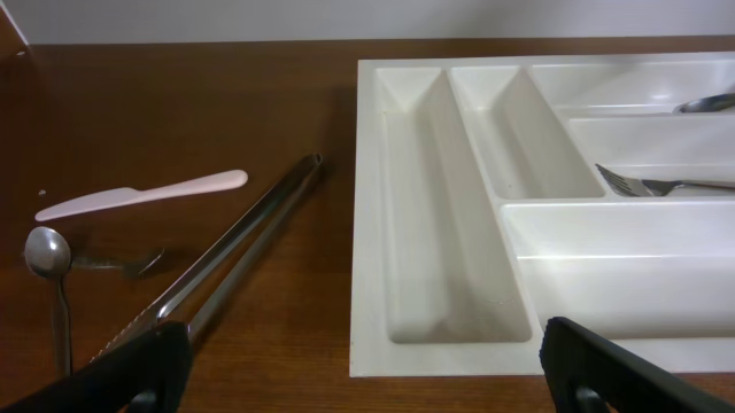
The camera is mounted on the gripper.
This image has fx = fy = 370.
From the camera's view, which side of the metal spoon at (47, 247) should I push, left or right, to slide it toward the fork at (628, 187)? left
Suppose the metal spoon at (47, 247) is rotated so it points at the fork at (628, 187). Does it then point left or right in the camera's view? right
